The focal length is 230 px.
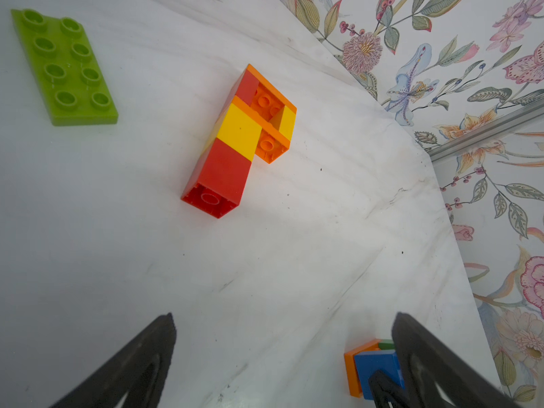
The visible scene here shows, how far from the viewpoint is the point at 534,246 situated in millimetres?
525

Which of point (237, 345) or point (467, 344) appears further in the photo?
point (467, 344)

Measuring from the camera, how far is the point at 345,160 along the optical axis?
342mm

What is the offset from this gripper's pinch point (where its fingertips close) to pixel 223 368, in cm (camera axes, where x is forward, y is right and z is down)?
(5.6, -3.7, 5.1)

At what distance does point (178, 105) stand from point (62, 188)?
9.8cm

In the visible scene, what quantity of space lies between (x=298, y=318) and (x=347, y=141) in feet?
0.88

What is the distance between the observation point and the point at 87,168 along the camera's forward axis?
14.1 centimetres

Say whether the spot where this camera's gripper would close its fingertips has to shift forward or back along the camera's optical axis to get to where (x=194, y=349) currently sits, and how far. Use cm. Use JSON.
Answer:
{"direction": "forward", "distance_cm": 5.0}

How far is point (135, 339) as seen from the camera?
0.08 meters

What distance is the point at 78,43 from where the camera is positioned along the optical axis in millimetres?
145

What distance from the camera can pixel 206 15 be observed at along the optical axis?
24.7cm

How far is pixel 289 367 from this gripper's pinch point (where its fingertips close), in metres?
0.11

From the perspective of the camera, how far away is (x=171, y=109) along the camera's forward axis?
186 mm

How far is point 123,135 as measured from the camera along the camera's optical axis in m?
0.16

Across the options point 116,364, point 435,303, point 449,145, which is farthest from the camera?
point 449,145

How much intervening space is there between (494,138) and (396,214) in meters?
0.54

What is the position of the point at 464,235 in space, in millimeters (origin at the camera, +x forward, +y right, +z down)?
(642, 568, 87)

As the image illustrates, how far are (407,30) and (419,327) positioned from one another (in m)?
0.55

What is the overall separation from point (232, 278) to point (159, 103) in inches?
5.41

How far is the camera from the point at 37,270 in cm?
11.6

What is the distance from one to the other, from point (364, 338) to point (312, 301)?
0.09 meters

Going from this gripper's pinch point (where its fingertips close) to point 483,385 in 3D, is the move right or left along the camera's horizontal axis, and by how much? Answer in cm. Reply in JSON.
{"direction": "right", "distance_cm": 5.0}

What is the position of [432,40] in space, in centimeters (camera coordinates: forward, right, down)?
(44.8, 33.5, -31.8)

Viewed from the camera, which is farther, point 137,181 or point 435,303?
point 435,303

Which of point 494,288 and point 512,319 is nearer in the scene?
point 512,319

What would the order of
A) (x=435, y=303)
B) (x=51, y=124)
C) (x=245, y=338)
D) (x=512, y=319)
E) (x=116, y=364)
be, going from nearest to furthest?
(x=116, y=364) < (x=51, y=124) < (x=245, y=338) < (x=435, y=303) < (x=512, y=319)

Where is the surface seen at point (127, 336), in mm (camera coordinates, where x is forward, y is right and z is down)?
(129, -77, 67)
